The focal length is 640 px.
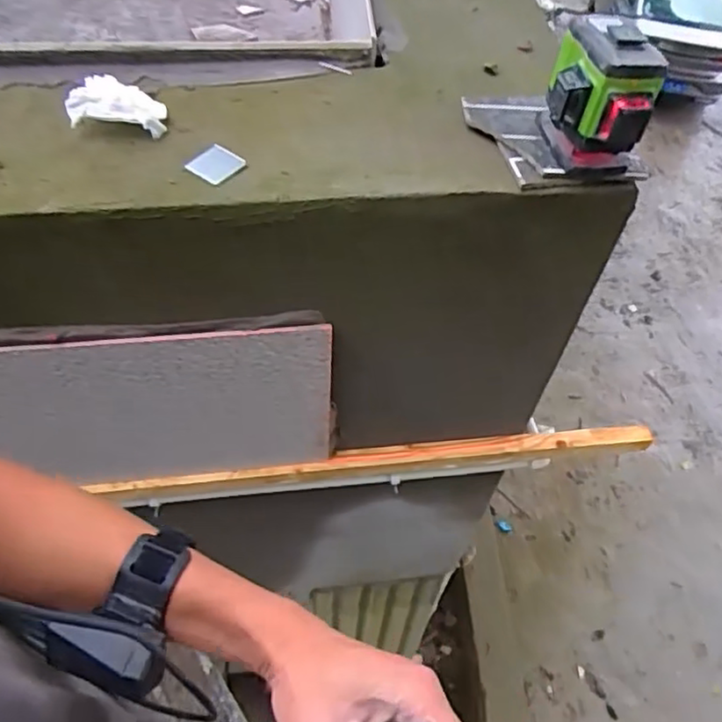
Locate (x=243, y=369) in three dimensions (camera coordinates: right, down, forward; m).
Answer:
(-0.141, 0.010, 0.768)

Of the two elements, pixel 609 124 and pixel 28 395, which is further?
pixel 28 395

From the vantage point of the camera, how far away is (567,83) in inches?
23.42

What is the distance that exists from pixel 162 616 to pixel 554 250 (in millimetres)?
525

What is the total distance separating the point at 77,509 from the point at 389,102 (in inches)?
21.07

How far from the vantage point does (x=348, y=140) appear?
26.66 inches

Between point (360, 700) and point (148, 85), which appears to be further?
point (148, 85)

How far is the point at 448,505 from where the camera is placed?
115.8 centimetres

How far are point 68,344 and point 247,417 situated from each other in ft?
0.793

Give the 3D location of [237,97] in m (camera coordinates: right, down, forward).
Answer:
(-0.141, -0.301, 0.731)

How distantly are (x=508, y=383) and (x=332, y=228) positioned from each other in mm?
365

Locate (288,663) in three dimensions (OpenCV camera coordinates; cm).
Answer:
(-4.1, 17.3, 36.4)

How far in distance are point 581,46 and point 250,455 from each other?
0.644m

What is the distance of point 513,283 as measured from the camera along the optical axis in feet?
2.421

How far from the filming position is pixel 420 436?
984 mm

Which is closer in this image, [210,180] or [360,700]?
[360,700]

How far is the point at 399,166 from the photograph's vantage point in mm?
639

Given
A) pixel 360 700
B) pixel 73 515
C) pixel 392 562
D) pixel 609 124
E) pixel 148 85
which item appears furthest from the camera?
pixel 392 562

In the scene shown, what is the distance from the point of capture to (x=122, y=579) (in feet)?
1.303

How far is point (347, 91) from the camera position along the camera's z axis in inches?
29.08

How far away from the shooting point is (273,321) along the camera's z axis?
726 millimetres

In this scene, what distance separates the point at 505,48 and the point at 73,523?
759mm

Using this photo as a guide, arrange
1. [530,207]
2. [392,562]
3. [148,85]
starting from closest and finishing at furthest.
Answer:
[530,207]
[148,85]
[392,562]
